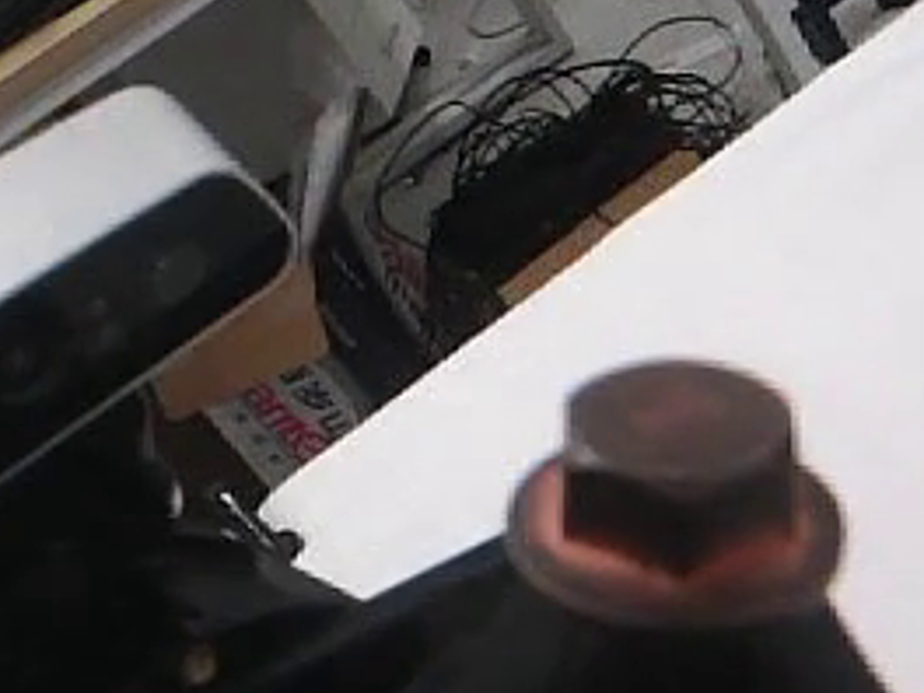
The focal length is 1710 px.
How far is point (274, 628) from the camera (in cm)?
20.9
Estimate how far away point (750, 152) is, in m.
0.758
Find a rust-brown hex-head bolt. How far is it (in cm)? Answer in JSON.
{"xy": [680, 512], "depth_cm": 9.8}
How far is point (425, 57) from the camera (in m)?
3.367
